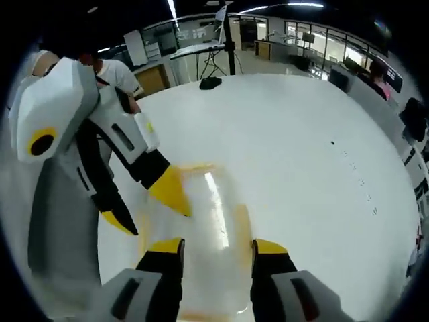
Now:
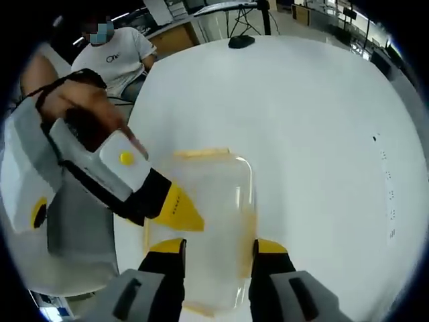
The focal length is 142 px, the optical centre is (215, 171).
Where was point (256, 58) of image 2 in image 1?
[224, 96]
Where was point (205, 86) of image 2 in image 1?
[181, 122]
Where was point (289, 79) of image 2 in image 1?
[253, 111]
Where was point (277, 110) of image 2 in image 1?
[244, 137]
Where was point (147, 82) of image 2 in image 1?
hidden
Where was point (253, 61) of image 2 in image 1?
[222, 99]
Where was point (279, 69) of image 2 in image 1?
[243, 104]
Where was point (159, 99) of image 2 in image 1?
hidden
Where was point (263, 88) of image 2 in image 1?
[231, 121]
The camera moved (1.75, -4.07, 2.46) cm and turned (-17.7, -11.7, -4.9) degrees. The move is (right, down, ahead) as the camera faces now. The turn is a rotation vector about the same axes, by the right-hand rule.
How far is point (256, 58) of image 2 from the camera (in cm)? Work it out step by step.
In image 1: (224, 96)
Lens distortion: too large to triangulate
Depth by eye ≈ 28.0 cm
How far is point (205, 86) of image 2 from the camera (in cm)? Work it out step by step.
In image 1: (181, 122)
Lens distortion: too large to triangulate
Depth by eye ≈ 27.9 cm
